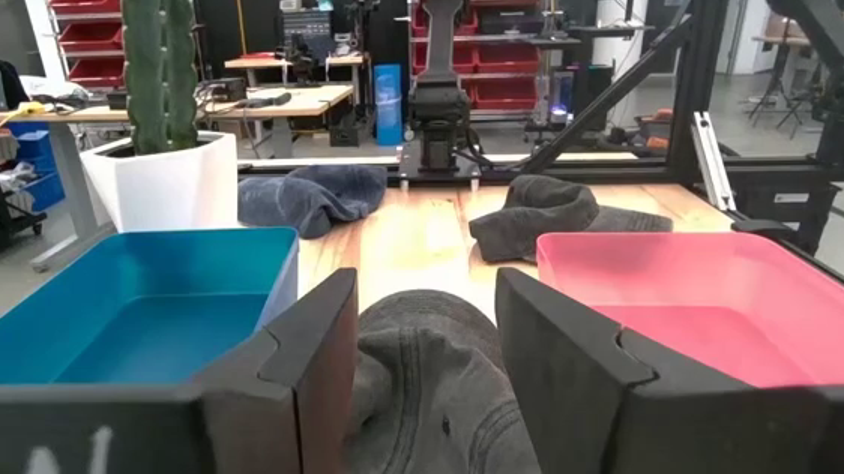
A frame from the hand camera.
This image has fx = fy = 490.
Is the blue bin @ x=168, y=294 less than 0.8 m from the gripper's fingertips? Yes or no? Yes.
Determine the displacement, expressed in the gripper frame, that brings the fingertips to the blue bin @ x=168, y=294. 0.226 m to the left / 0.188 m down / 0.324 m forward.
